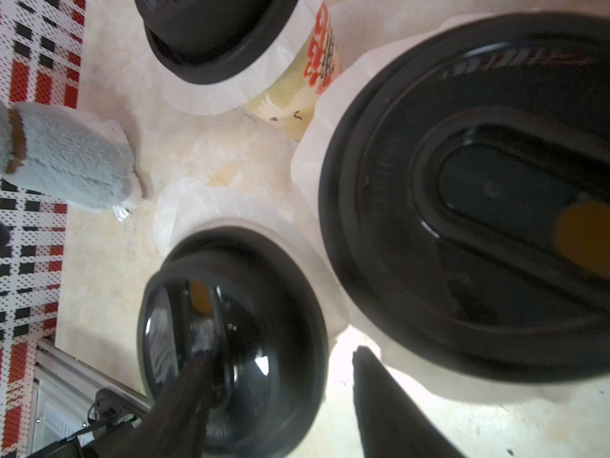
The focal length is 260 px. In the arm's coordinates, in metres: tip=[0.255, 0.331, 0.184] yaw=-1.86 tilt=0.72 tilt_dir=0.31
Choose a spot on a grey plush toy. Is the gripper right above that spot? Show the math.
Grey plush toy: at (31, 155)
Going straight down, the gripper lands at: (282, 371)
Offset right in the image ~ -0.364 m
Offset up in the image ~ 0.153 m
Image right, in the arm's axes = (cos(yaw), sin(yaw)) = (cos(-1.86), sin(-1.86)) = (-0.285, -0.958)
Image up, in the arm's axes = (-sin(yaw), cos(yaw)) = (0.958, -0.285)
Move = offset right * image right + offset up * image up = -0.364 * (-0.285, -0.958) + 0.153 * (0.958, -0.285) = (0.250, 0.305) m
Target = tip + move = (0.255, 0.331) + (0.250, 0.305) = (0.505, 0.636) m
Distance to move = sqrt(0.250**2 + 0.305**2) = 0.394 m
Lined up (within 0.02 m)? 0.394 >= 0.02, so no
